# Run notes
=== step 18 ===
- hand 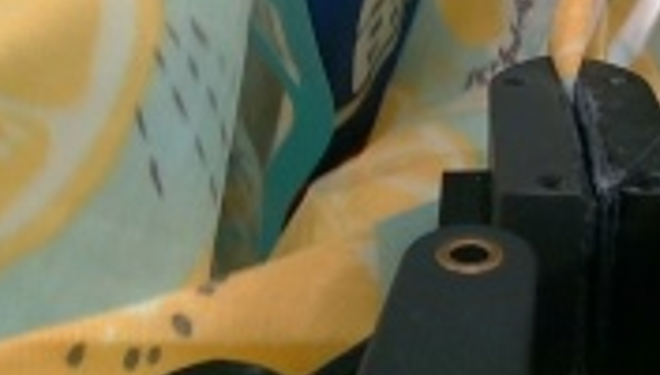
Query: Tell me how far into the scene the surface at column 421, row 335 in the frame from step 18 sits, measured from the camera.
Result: 65 millimeters.
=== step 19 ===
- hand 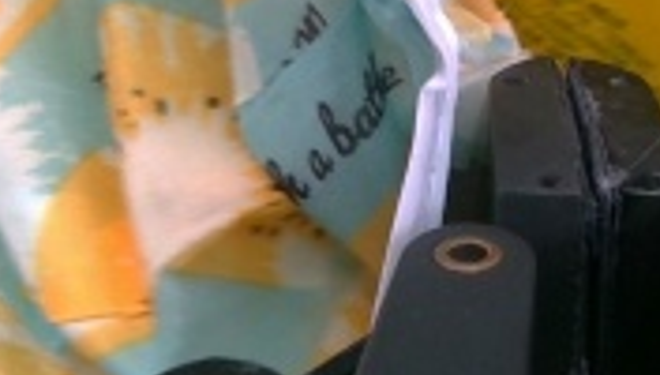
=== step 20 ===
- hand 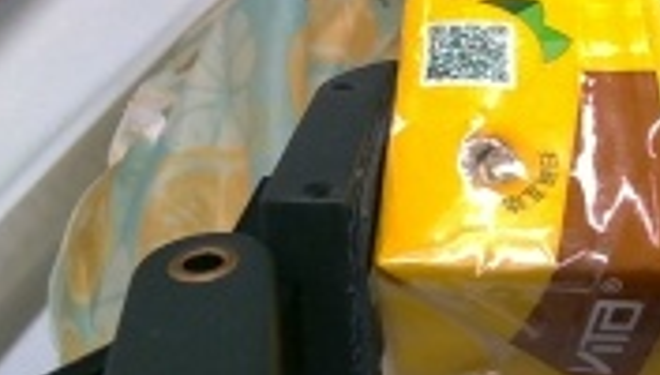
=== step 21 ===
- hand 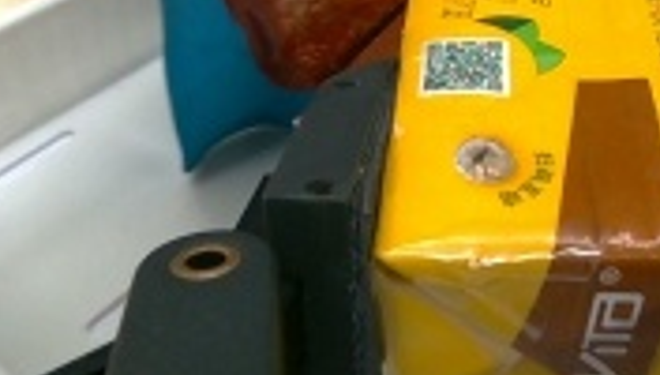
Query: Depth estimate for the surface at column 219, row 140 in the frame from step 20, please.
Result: 211 millimeters.
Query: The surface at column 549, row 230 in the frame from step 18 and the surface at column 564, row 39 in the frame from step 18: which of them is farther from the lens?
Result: The surface at column 564, row 39 in the frame from step 18.
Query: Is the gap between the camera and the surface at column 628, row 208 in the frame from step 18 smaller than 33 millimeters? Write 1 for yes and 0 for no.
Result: 0
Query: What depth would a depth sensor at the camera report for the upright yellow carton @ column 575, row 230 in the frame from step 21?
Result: 77 millimeters.
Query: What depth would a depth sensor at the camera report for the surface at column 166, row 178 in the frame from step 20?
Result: 208 millimeters.
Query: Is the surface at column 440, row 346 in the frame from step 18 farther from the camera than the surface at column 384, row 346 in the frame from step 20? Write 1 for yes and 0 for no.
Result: 0
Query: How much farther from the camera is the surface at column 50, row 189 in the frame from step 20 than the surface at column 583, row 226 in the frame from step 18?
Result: 167 millimeters.
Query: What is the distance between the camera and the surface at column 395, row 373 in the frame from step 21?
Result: 90 millimeters.
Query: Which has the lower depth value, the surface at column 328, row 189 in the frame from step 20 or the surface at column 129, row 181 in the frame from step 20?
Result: The surface at column 328, row 189 in the frame from step 20.
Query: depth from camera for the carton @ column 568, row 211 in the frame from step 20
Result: 79 millimeters.
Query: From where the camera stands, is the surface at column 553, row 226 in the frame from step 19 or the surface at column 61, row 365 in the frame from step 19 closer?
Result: The surface at column 553, row 226 in the frame from step 19.
